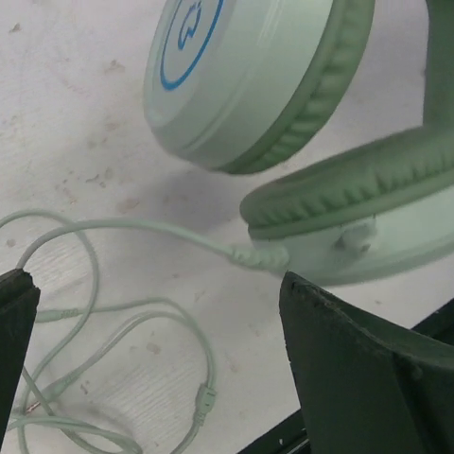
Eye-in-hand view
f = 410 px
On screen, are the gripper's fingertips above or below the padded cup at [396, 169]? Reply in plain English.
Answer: The gripper's fingertips appear below the padded cup at [396, 169] in the picture.
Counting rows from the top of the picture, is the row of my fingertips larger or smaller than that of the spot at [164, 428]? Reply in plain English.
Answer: The row number is smaller for the fingertips.
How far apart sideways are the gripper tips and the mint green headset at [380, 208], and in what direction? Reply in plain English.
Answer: Around 87 mm to the right.
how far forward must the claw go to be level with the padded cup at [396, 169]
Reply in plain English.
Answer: 38 mm along the approach axis.
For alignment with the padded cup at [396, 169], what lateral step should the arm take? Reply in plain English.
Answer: That's 93 mm to the right.
